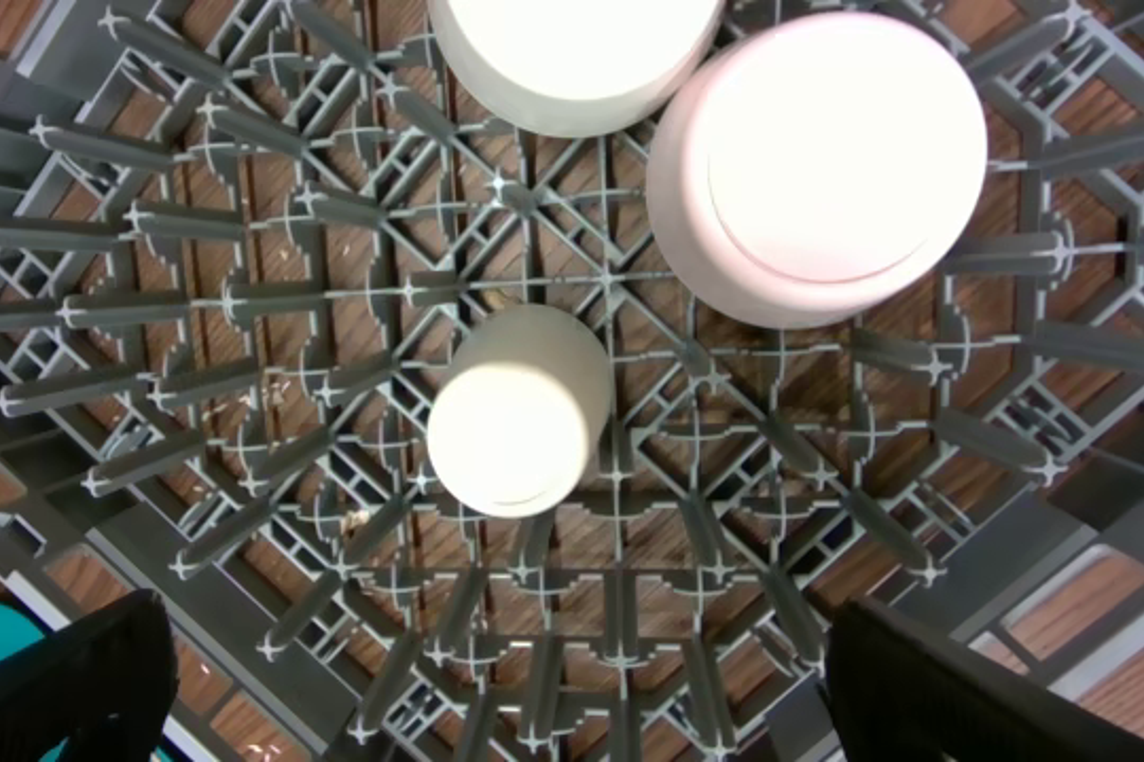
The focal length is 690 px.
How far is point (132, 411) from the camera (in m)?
0.372
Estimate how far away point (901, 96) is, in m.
0.220
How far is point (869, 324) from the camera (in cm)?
31.7
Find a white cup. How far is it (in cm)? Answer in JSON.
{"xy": [823, 151], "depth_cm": 22.4}
